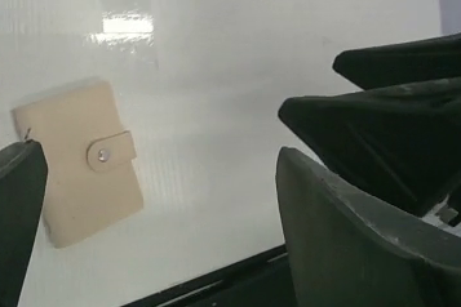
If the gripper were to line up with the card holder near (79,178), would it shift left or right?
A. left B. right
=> A
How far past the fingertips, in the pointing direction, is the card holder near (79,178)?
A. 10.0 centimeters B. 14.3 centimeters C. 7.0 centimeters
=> A
